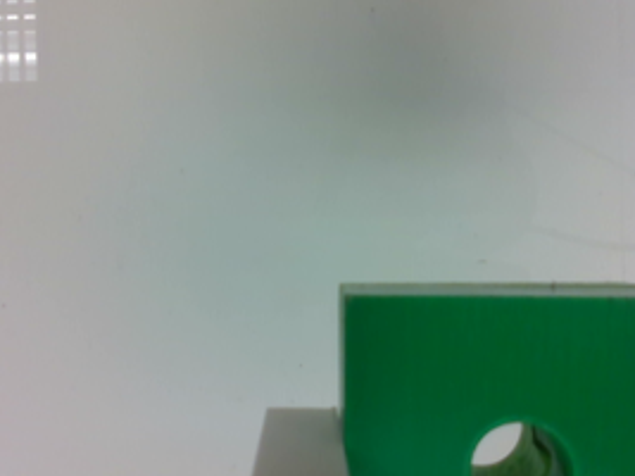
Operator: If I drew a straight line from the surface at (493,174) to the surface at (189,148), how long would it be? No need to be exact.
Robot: About 106 mm apart.
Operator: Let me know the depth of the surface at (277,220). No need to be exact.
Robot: Estimated at 255 mm.
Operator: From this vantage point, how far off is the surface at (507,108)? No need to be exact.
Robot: It's about 252 mm away.
